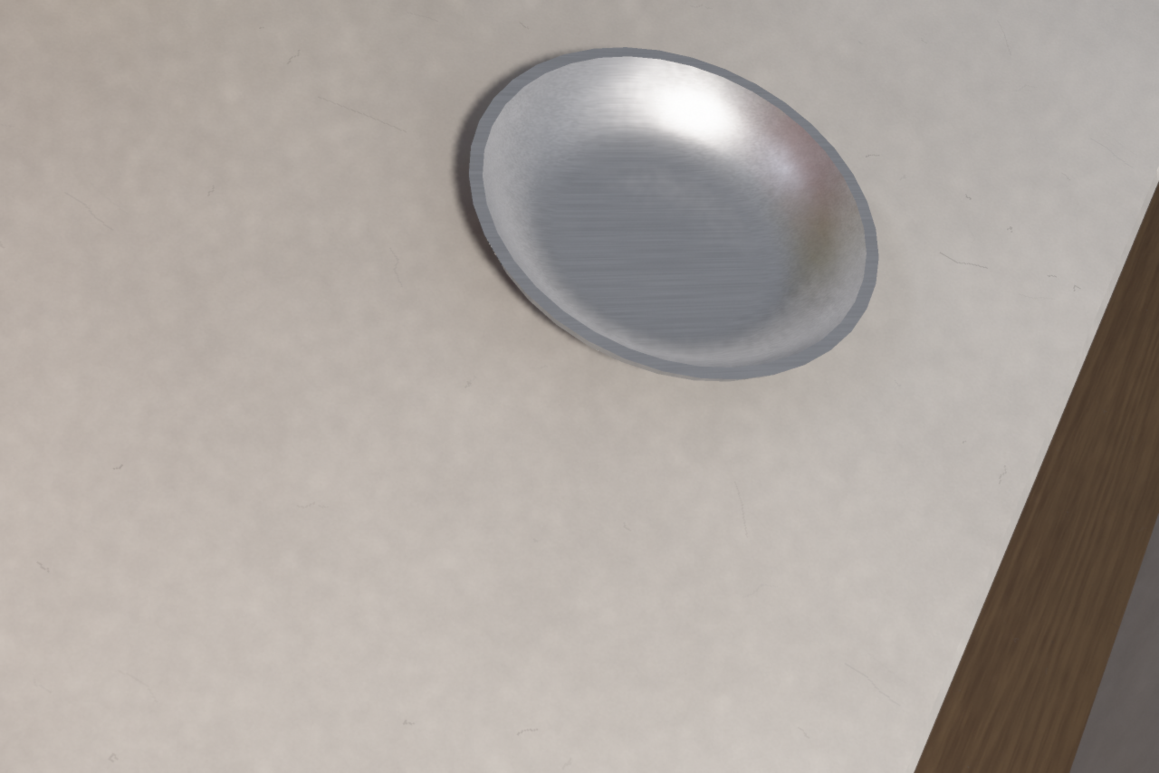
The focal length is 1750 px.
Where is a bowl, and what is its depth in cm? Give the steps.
Location: (673, 214)
Edge pixels: (471, 148), (875, 282)
Span in the image = sqrt((875 - 471)^2 + (282 - 148)^2) = 426 px
Actual span ≈ 9.4 cm
Distance = focal length * actual span / span in the image = 1750 * 9.4 / 426 = 38.6 cm
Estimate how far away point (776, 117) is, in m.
0.411
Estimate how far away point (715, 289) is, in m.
0.394
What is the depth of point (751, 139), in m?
0.414
